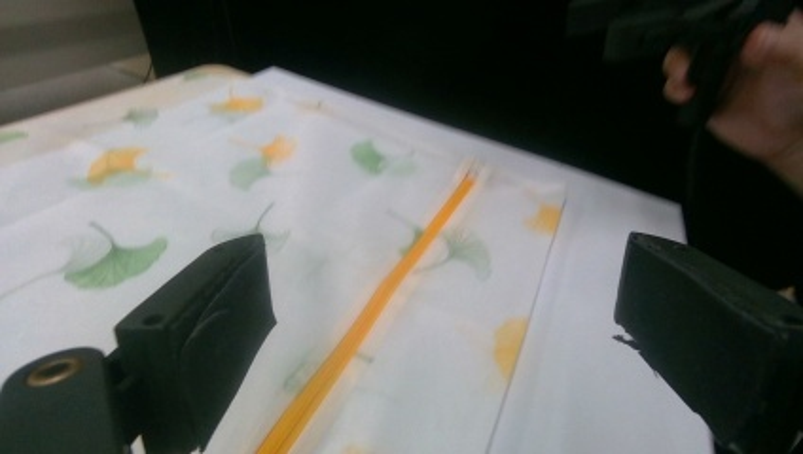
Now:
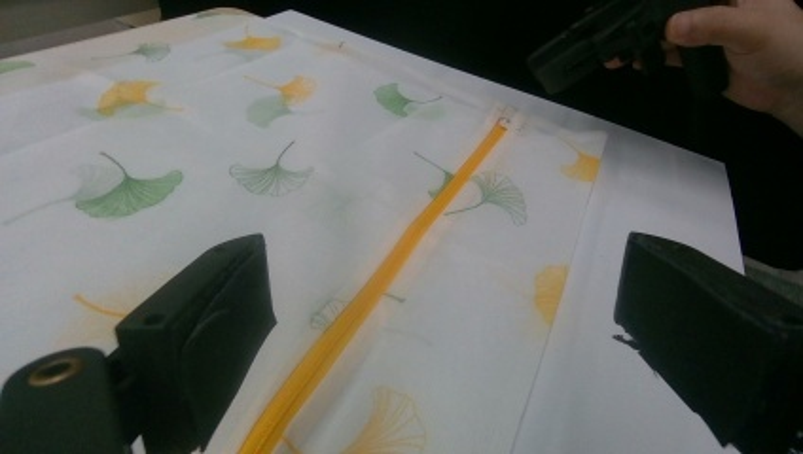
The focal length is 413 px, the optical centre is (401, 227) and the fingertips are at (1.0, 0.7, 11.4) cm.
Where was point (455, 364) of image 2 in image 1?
[420, 421]
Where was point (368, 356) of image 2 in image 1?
[338, 417]
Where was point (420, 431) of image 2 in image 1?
out of view
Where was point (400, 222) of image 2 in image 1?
[371, 282]
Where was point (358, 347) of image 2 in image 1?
[330, 408]
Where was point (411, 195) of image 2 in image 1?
[383, 254]
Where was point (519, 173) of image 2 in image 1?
[485, 226]
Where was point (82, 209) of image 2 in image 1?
[71, 280]
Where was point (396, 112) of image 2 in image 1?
[371, 170]
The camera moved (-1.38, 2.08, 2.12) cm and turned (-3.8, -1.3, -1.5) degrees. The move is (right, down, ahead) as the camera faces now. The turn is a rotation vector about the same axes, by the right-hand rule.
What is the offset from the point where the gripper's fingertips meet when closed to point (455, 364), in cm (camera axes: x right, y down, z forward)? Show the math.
Same point in image 1: (420, 421)
Lens distortion: small
With the camera's turn undone = (420, 421) rotated by (3.8, 1.3, 1.5) degrees = (424, 389)
Shift in x = 424 - 455 = -31 px
Pixels from centre = 424 - 401 = 23 px
Depth = (focal length × move right - pixels from centre × move ahead) / shift = (413 × (-1.38) - 23 × 2.12) / (-31) = (-569.94 - 48.76) / (-31) = -618.7 / (-31) = 20.0 cm
Right of the camera = (x - centre x) × depth / focal length = (455 - 401) × 20.0 / 413 = 2.6 cm
Down from the camera = (y - centre y) × depth / focal length = (364 - 227) × 20.0 / 413 = 6.6 cm
From the fingertips = (right, down, depth) - fingertips = (2.6, 6.6, 20.0) - (1.0, 0.7, 11.4) = (1.6, 5.9, 8.6) cm
Is that point where the fingertips would close? no
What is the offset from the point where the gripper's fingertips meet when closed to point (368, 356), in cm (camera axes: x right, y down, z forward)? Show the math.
Same point in image 1: (338, 417)
Lens distortion: small
With the camera's turn undone = (338, 417) rotated by (3.8, 1.3, 1.5) degrees = (345, 383)
Shift in y = 383 - 356 = 27 px
Pixels from centre = 383 - 227 = 156 px
Depth = (focal length × move down - pixels from centre × move ahead) / shift = (413 × 2.08 - 156 × 2.12) / 27 = (859.04 - 330.72) / 27 = 528.32 / 27 = 19.6 cm
Right of the camera = (x - centre x) × depth / focal length = (368 - 401) × 19.6 / 413 = -1.6 cm
Down from the camera = (y - centre y) × depth / focal length = (356 - 227) × 19.6 / 413 = 6.1 cm
From the fingertips = (right, down, depth) - fingertips = (-1.6, 6.1, 19.6) - (1.0, 0.7, 11.4) = (-2.6, 5.4, 8.2) cm
Is that point where the fingertips would close? no
